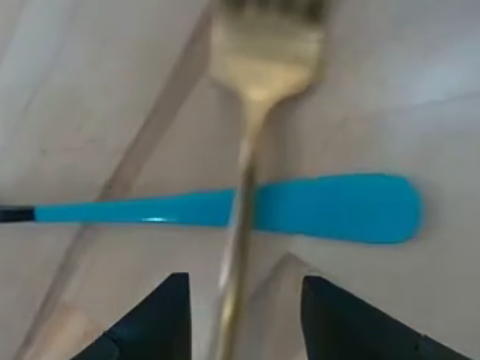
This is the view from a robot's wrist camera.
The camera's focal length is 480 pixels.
Query: For an observer opposite the camera and looking at it, does the teal-handled fork at (170, 211) appear to the right of the gold fork at (248, 164)?
Result: yes
Query: Suppose the gold fork at (248, 164) gets towed away from the teal-handled fork at (170, 211). Which side of the gold fork at (248, 164) is at the back, left or right?
Result: left
